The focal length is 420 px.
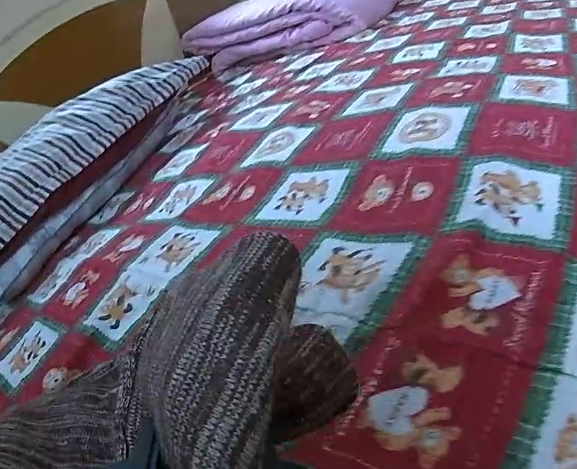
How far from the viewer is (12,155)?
56.3 cm

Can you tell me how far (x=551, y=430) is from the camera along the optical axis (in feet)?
0.463

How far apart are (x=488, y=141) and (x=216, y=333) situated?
31.4 centimetres

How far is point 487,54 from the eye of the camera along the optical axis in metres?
0.490

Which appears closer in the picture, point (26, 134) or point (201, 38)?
point (26, 134)

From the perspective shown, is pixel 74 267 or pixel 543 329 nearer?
pixel 543 329

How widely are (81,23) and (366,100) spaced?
0.825 metres

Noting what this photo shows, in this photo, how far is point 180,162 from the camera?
612 mm

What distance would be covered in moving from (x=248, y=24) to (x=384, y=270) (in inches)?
34.66

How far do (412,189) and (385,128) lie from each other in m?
0.119

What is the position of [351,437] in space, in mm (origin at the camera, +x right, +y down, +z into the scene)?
(32, 91, 178)

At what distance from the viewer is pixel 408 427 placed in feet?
0.559

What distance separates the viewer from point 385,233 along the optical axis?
11.45 inches

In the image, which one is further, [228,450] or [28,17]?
[28,17]

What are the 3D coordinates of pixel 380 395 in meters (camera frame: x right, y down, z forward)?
(0.047, 0.075, 0.189)

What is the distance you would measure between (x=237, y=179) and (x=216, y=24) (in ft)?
2.427

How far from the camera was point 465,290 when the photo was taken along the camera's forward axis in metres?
0.221

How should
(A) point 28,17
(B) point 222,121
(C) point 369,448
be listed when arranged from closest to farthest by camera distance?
(C) point 369,448
(B) point 222,121
(A) point 28,17

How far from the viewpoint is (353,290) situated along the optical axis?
0.257 meters

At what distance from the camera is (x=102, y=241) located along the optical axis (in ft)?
1.672

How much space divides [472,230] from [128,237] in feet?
1.256

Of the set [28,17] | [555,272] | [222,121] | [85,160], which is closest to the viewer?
[555,272]

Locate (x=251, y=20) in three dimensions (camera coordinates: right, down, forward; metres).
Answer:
(-0.061, -0.524, 0.931)
